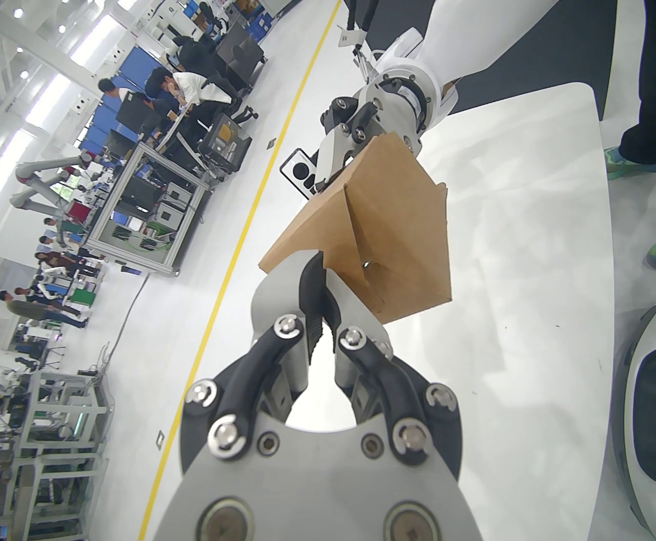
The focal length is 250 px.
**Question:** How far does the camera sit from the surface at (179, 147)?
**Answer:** roughly 9.0ft

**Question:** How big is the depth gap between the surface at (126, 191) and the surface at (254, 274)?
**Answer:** roughly 3.4ft

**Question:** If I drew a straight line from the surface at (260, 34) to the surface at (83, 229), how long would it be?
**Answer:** roughly 16.7ft

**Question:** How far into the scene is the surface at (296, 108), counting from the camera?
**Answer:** roughly 8.2ft

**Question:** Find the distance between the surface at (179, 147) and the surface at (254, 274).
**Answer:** roughly 6.7ft

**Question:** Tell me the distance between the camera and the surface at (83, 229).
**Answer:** roughly 8.8ft

